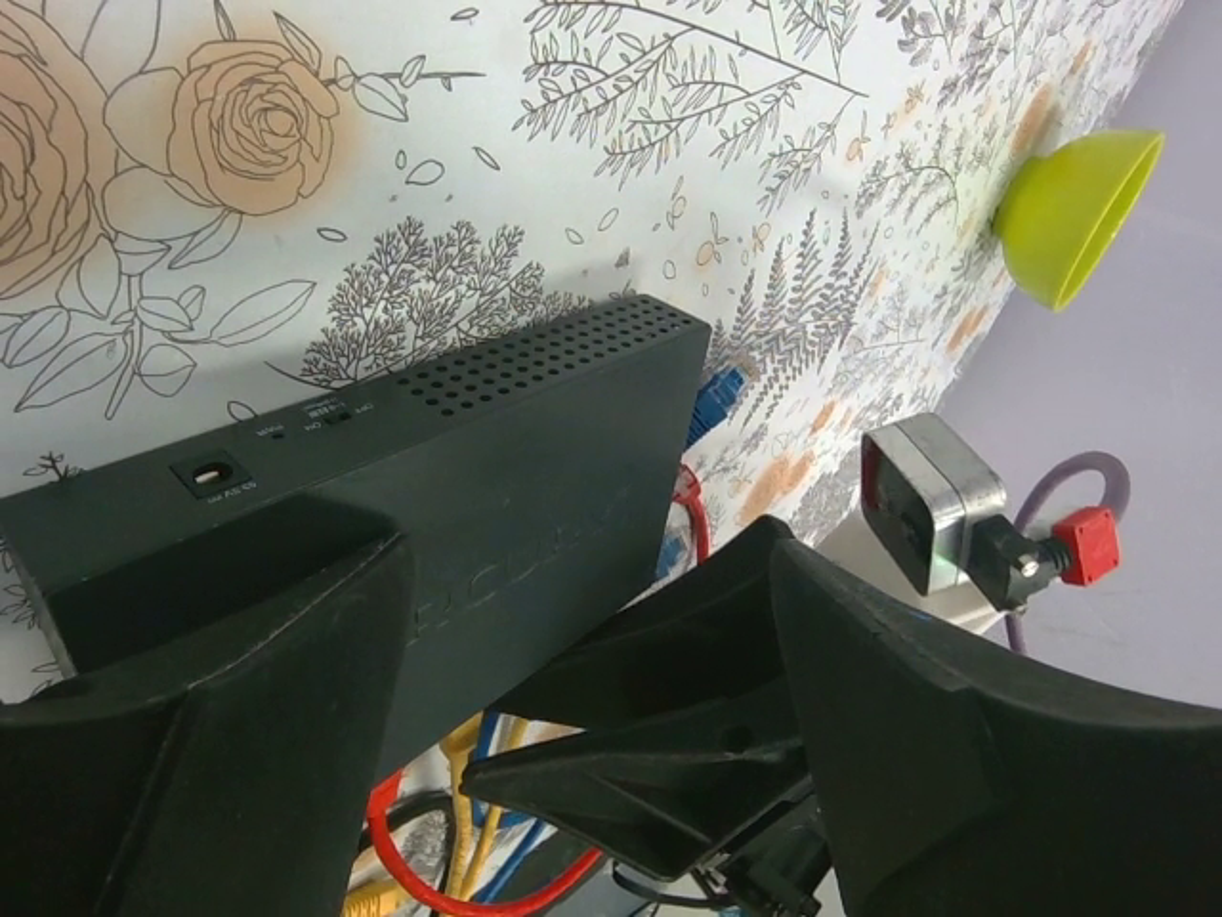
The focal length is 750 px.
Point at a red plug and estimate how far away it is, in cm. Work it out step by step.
Location: (1089, 533)
Edge pixels: (1080, 511), (1095, 580)
Span in the image = sqrt((1095 - 1080)^2 + (580 - 511)^2) = 71 px
Real span ≈ 1.9 cm
Distance from the camera = focal length * real span / span in the image = 750 * 1.9 / 71 = 20.1 cm
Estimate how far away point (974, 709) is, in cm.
7.0
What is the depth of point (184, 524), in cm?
11.3
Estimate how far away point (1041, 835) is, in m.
0.06
